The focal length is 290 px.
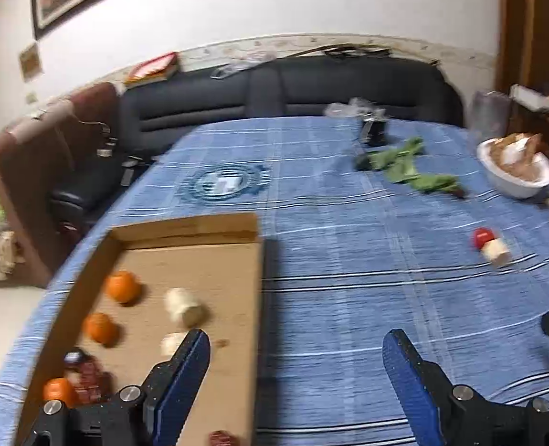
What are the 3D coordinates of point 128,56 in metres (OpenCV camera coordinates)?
(-0.950, -1.097, 1.507)

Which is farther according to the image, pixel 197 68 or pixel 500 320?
pixel 197 68

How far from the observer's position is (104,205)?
1236 millimetres

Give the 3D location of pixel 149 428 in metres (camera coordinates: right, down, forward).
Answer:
(-0.035, 0.053, 0.059)

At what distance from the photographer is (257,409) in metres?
0.19

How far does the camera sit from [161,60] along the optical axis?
144.1cm

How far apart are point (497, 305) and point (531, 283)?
7.4cm

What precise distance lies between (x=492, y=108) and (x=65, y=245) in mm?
1861

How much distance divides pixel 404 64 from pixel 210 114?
0.99 meters

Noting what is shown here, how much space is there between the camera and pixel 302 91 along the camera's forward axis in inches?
50.62

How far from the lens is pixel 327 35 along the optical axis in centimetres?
132.1

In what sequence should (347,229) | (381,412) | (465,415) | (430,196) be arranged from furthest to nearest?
(430,196), (347,229), (381,412), (465,415)

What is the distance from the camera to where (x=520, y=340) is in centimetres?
19.0

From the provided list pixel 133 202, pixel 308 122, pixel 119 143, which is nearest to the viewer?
pixel 133 202

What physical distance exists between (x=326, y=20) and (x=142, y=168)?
4.024ft

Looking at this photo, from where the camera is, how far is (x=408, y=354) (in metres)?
0.09

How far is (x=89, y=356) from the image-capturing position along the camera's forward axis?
21.6cm

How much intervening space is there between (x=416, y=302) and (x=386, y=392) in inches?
3.94

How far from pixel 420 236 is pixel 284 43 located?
1.46 m

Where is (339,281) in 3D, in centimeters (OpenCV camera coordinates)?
(6.5, 5.9, 28.6)

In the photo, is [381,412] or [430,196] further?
[430,196]

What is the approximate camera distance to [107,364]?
0.22 meters

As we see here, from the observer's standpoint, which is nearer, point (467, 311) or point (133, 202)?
point (467, 311)
